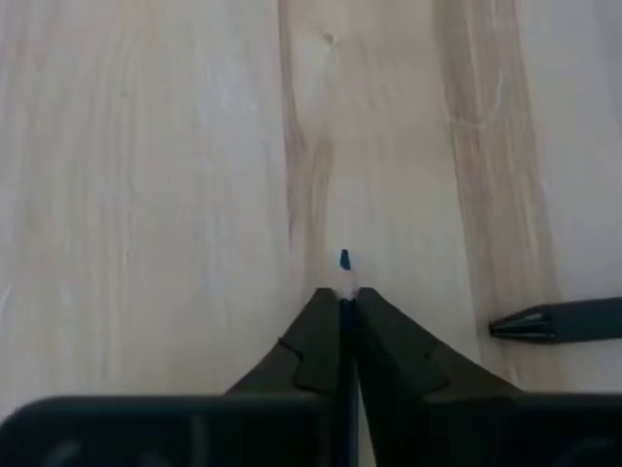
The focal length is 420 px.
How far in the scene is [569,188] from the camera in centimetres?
11.6

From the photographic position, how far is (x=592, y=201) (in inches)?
4.53

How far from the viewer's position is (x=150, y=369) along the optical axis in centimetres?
10.7

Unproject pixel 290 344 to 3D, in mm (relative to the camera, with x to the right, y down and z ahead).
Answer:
(-4, 19, 74)

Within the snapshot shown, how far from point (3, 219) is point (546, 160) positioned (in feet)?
0.495

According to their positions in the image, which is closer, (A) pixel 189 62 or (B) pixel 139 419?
(B) pixel 139 419

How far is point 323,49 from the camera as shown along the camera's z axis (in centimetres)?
12.1

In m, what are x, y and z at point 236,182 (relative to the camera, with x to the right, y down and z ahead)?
(-0.021, -0.014, 0.115)

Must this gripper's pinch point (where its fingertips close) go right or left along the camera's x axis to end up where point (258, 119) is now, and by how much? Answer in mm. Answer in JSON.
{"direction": "left", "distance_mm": 24}

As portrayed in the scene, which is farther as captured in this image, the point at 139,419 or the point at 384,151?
the point at 384,151

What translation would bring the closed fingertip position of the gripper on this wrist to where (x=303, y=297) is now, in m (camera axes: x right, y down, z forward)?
(-0.011, -0.003, 0.001)

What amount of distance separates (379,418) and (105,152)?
0.322 feet

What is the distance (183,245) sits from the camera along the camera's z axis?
113 mm

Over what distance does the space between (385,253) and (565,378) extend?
56 mm

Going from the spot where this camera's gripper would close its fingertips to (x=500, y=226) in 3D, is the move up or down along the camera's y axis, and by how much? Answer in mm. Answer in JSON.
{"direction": "up", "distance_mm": 22}

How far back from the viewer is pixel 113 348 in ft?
0.354

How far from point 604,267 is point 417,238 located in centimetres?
5.1

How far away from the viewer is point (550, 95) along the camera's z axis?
120 mm

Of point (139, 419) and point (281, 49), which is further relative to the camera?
point (281, 49)

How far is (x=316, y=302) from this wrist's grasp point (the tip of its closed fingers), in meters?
0.017

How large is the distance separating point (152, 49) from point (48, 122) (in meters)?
0.036

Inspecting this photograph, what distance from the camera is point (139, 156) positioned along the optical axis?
0.116 meters

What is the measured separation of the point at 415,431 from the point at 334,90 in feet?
0.300

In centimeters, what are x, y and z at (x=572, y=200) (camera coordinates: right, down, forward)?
(7.2, -0.9, 11.5)

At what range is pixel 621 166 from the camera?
0.381 feet
